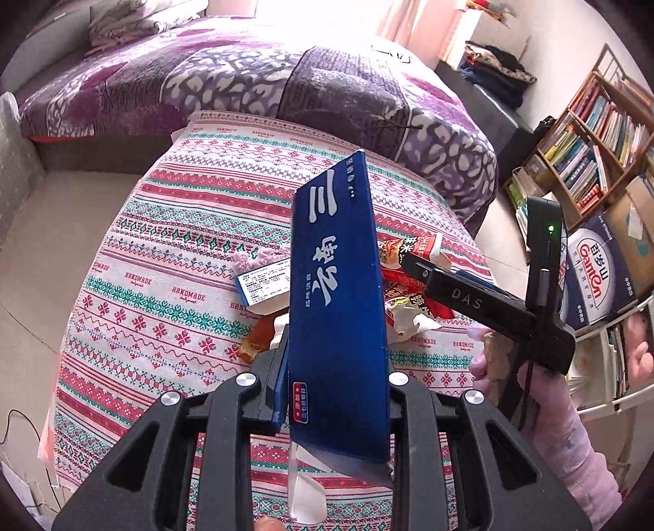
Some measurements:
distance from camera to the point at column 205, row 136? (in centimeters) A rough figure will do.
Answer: 37
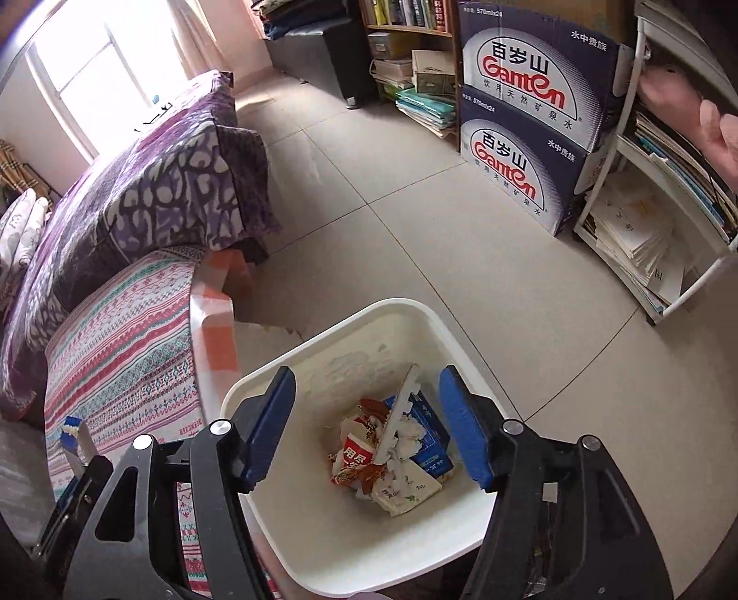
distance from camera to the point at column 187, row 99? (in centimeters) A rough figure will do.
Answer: 60
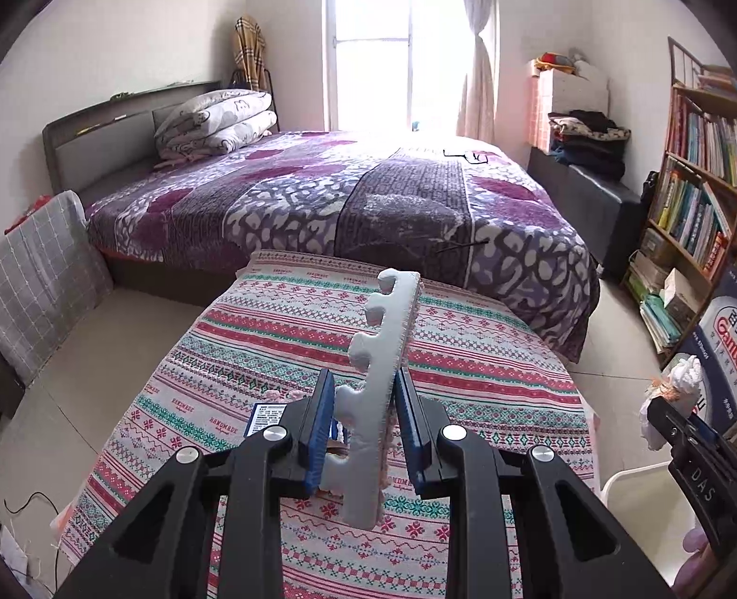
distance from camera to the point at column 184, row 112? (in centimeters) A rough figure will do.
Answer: 108
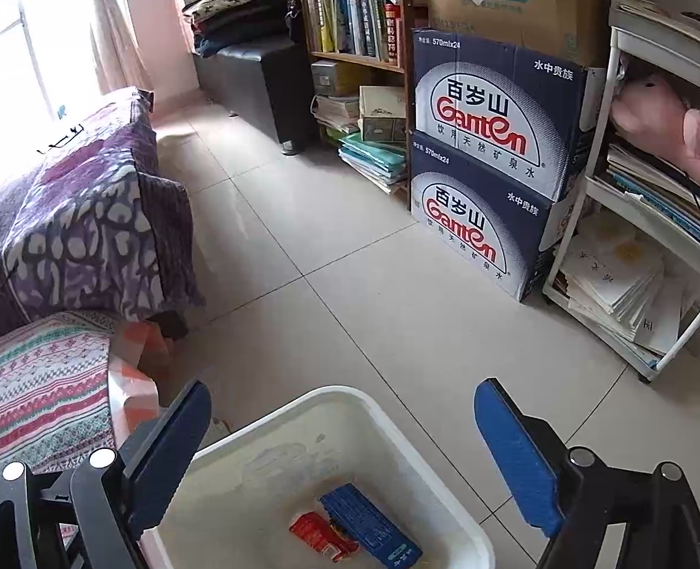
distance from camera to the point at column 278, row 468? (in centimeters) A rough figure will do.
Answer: 33
